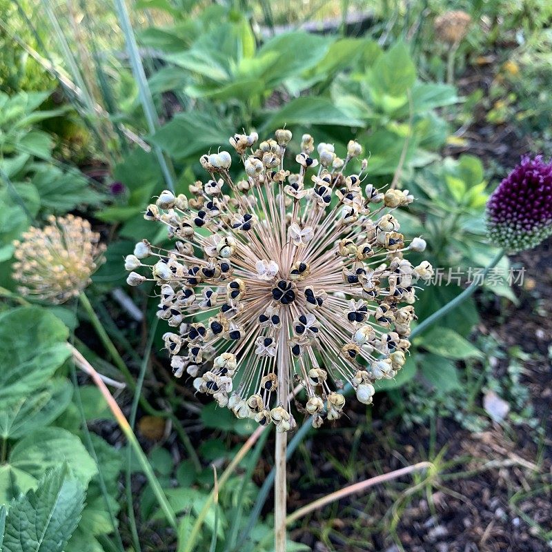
the allium seed pod seen at column 283, row 283 further than 50cm from cam
Answer:
No.
Give me the direct distance from the allium seed pod seen at column 283, row 283 to the thin stem seen at column 128, row 436.
Answer:
8.1cm.
Estimate depth: the thin stem seen at column 128, row 436.
Answer:
26.6cm.
depth from camera for the green plant stem seen at column 346, row 390
Answer:
27.1cm.
How far into the scene is the point at column 10, row 223, counting from the camera?
Answer:
31.1cm.
How far into the scene is the point at column 201, row 143, counting from the camera?
Answer:
33.5cm.
Nearer to camera: the point at column 376, row 102, or the point at column 270, row 293?
Answer:
The point at column 270, row 293.
Distance, the point at column 10, row 223 to the green plant stem seen at column 346, row 390?
Answer:
15.7cm.
